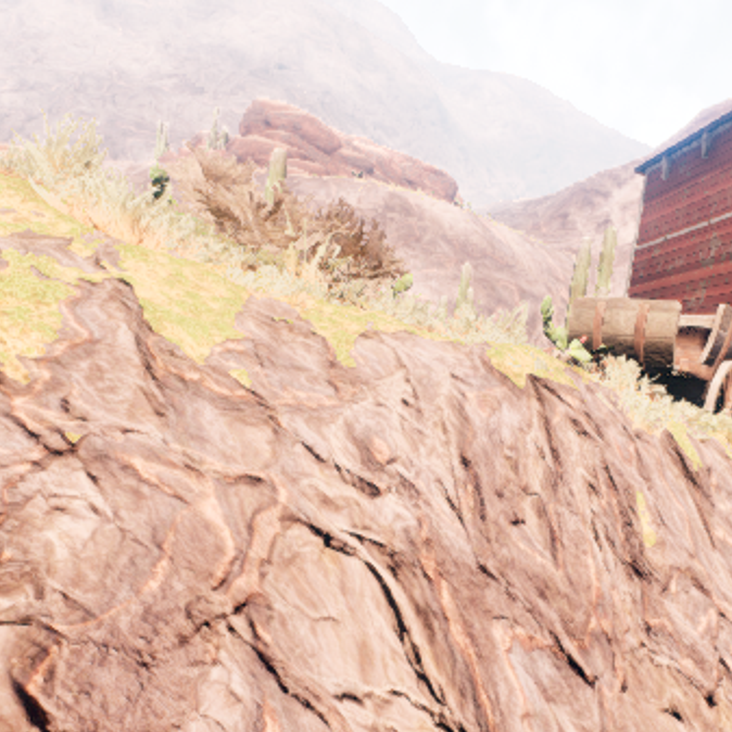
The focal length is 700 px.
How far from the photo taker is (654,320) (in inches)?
260

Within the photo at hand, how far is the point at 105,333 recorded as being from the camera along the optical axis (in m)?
2.43

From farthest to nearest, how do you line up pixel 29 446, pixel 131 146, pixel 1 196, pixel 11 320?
pixel 131 146, pixel 1 196, pixel 11 320, pixel 29 446

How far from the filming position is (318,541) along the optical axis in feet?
6.91

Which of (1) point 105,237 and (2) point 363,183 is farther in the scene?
(2) point 363,183

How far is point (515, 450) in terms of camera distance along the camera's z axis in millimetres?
3048

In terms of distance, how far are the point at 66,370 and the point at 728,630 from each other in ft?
9.83

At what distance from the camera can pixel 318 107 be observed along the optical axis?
3292 inches

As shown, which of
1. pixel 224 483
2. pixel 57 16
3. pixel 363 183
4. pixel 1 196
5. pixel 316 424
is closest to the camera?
pixel 224 483

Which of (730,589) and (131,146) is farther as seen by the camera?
(131,146)

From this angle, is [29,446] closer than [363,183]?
Yes

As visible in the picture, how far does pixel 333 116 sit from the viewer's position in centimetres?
8468

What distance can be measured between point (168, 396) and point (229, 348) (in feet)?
1.70

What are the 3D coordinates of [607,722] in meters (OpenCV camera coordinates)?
(0.88, 1.30, 2.27)

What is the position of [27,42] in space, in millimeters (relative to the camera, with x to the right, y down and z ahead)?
(-34155, -32018, 84427)

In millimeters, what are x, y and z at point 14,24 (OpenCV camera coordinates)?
(-36182, -34444, 86629)

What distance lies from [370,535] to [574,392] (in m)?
1.94

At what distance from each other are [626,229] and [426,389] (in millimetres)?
54466

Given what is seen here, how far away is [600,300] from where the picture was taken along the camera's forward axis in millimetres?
7065

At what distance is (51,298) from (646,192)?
19133 mm

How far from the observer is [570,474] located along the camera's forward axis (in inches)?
127

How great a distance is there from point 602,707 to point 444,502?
0.97m

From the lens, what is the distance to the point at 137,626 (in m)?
1.42
